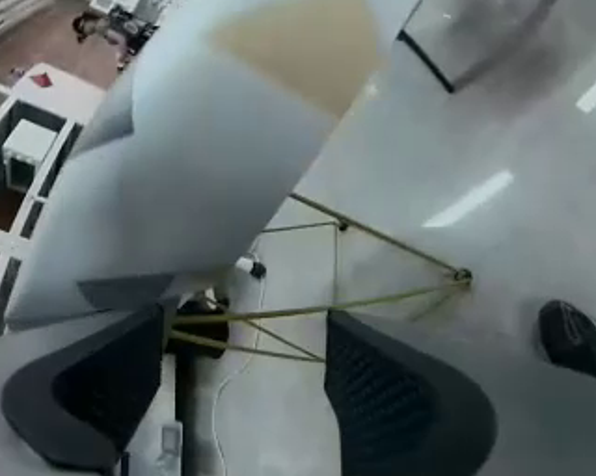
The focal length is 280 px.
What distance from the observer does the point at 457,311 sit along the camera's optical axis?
628 mm

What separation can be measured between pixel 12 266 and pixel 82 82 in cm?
155.3

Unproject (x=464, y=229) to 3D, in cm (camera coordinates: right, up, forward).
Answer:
(39.6, 0.8, 64.8)

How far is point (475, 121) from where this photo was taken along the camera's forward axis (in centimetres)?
65.9

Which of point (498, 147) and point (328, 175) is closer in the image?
point (498, 147)

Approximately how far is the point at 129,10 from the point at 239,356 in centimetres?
490.8

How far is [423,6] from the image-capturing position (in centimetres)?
79.3

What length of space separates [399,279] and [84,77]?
358.8 centimetres

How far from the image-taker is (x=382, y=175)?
0.846 m

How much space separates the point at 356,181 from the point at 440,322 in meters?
0.488

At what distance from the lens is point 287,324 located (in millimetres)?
993

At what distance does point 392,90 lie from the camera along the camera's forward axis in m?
0.865

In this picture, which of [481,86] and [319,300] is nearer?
[481,86]

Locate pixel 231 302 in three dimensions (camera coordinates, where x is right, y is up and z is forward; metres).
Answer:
(-0.290, -0.297, 1.257)

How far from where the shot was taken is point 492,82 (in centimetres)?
62.6

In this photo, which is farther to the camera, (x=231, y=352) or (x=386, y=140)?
(x=231, y=352)

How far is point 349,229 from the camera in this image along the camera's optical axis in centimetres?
89.9
